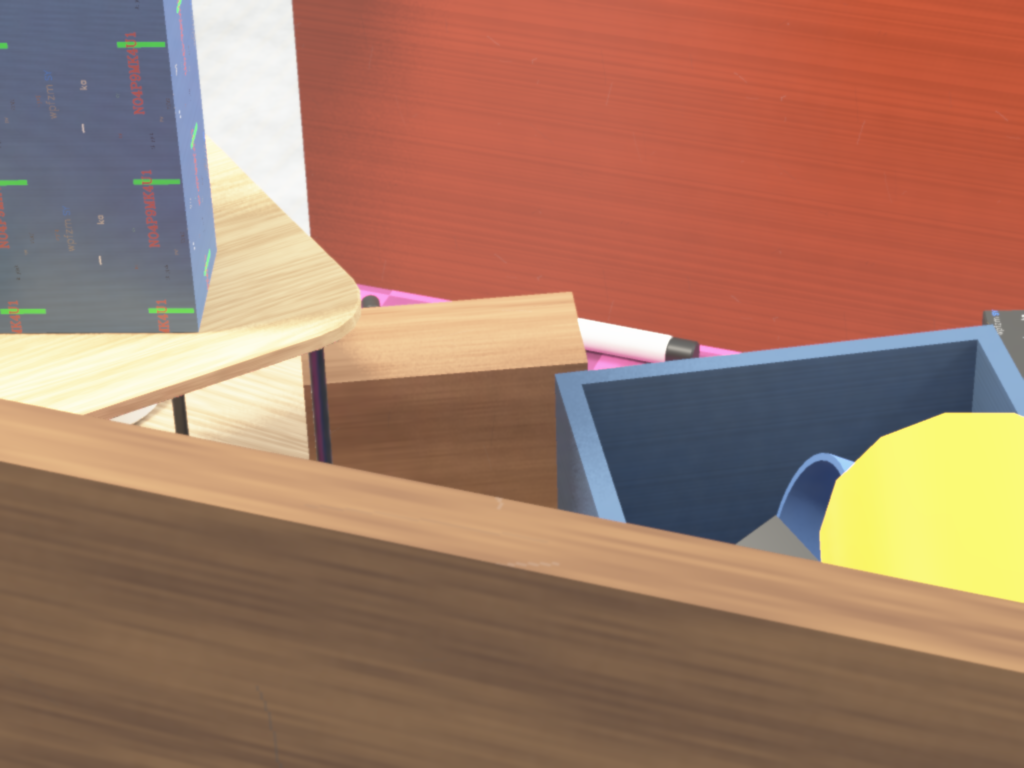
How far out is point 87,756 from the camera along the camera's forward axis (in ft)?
2.019

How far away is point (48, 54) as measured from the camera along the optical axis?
105.9 centimetres

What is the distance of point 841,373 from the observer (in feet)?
4.106

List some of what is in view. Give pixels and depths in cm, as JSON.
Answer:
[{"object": "block", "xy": [453, 393], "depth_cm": 130.6}]

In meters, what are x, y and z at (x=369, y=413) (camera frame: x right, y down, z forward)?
(-0.066, 0.014, 1.307)

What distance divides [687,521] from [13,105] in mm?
384

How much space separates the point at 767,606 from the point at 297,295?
2.102 feet

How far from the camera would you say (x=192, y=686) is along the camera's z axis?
0.591 metres

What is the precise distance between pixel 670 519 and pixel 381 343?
16.1cm

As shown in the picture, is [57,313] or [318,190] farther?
[318,190]

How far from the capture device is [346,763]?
0.588 m

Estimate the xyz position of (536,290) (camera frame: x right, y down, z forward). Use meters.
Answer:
(0.016, -0.061, 1.840)

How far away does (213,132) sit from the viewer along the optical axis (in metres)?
3.047

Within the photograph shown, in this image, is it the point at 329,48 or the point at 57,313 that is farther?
the point at 329,48

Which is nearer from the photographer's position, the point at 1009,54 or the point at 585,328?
the point at 585,328

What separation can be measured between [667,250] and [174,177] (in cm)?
73.6

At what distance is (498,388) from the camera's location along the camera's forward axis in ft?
4.287

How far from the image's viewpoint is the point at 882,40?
165.0cm
